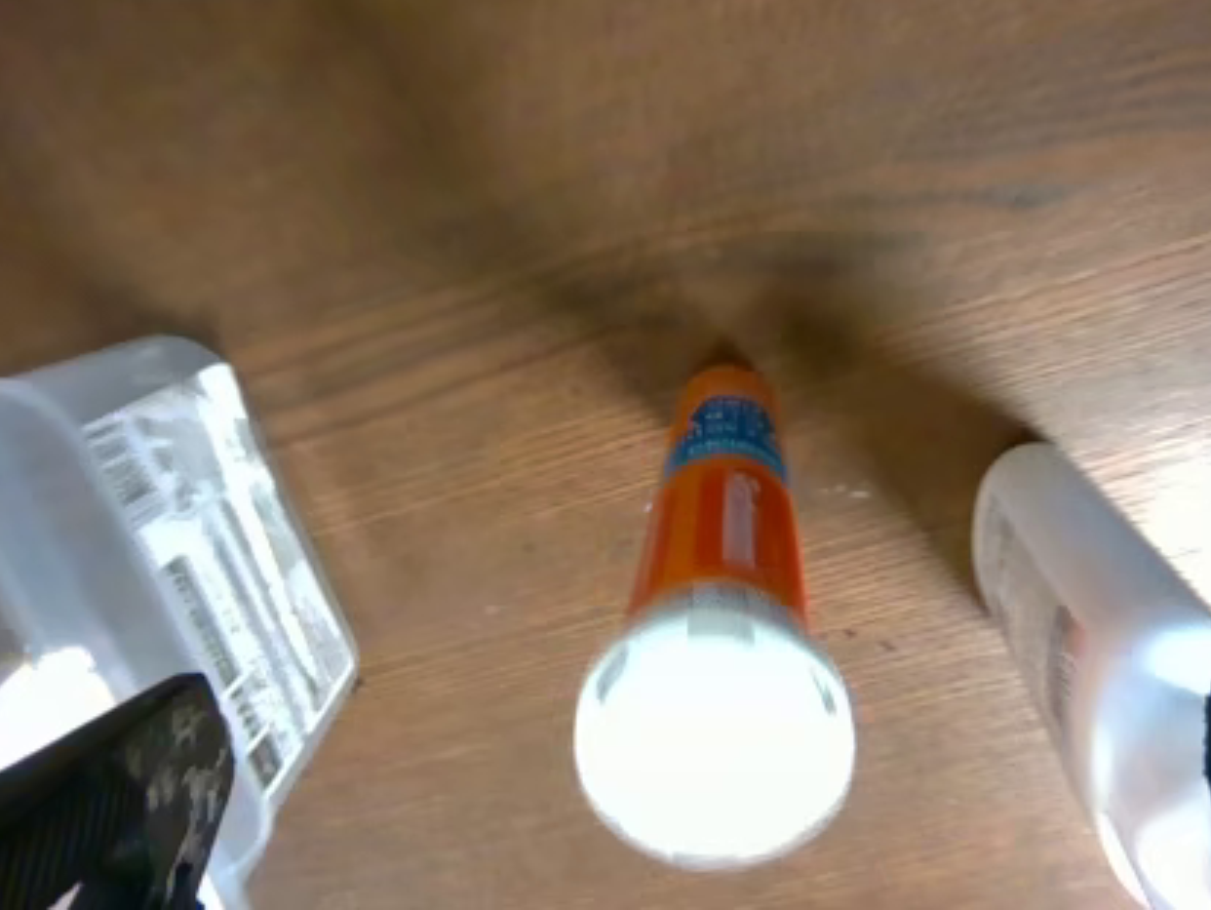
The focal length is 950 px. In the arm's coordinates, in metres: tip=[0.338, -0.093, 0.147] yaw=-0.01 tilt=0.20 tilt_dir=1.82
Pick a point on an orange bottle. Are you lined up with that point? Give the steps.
Orange bottle: at (718, 732)
Going straight down, the gripper lands at: (705, 454)
Offset right in the image ≈ 0.004 m
Offset up in the image ≈ -0.021 m
Image right, in the arm's axes = (cos(yaw), sin(yaw)) = (cos(-0.01), sin(-0.01)) = (1.000, -0.010)
Image up, in the arm's axes = (-sin(yaw), cos(yaw)) = (0.010, 1.000)
Move = offset right × image right + offset up × image up = 0.004 × (1.000, -0.010) + (-0.021) × (0.010, 1.000) = (0.004, -0.021) m
New position = tip + move = (0.338, -0.093) + (0.004, -0.021) = (0.342, -0.114) m
Length of the move = √(0.004² + (-0.021)²) = 0.021 m
Lined up (within 0.02 m)? 0.021 ≥ 0.02, so no
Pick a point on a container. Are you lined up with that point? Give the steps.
Container: at (1118, 642)
Going straight down, the gripper lands at: (705, 454)
Offset right in the image ≈ 0.070 m
Offset up in the image ≈ -0.023 m
Image right, in the arm's axes = (cos(yaw), sin(yaw)) = (cos(-0.01), sin(-0.01)) = (1.000, -0.010)
Image up, in the arm's axes = (-sin(yaw), cos(yaw)) = (0.010, 1.000)
Move = offset right × image right + offset up × image up = 0.070 × (1.000, -0.010) + (-0.023) × (0.010, 1.000) = (0.070, -0.024) m
New position = tip + move = (0.338, -0.093) + (0.070, -0.024) = (0.408, -0.117) m
Length of the move = √(0.070² + (-0.024)²) = 0.074 m
Lined up (within 0.02 m)? 0.074 ≥ 0.02, so no
